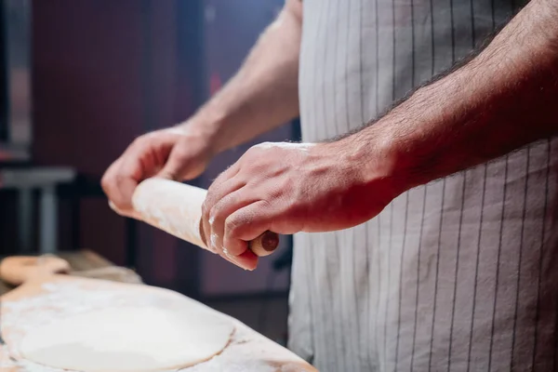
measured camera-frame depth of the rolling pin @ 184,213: 96.7 cm.
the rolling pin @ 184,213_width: 5.9 cm.
